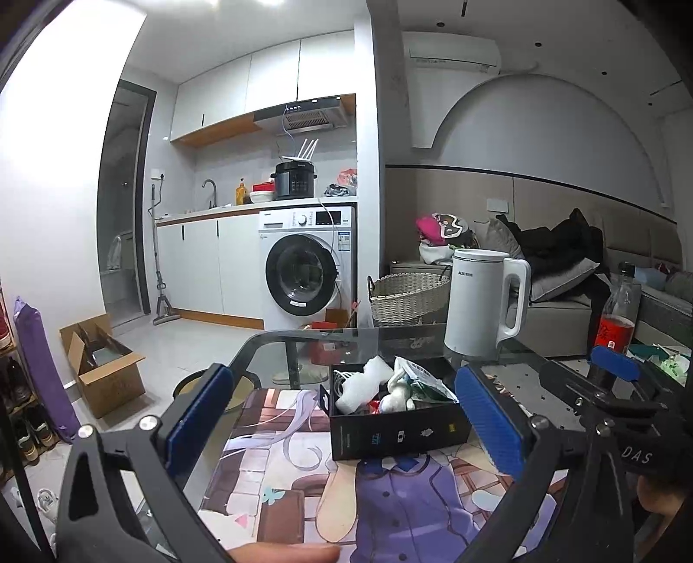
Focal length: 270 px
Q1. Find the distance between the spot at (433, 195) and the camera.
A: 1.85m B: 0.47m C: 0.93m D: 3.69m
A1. A

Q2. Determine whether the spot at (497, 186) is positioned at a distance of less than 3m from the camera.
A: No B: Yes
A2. B

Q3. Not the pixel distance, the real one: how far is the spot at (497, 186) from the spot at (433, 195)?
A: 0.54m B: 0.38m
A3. A

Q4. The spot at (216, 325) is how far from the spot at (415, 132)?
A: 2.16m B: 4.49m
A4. A

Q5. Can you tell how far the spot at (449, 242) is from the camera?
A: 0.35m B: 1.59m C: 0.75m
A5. B

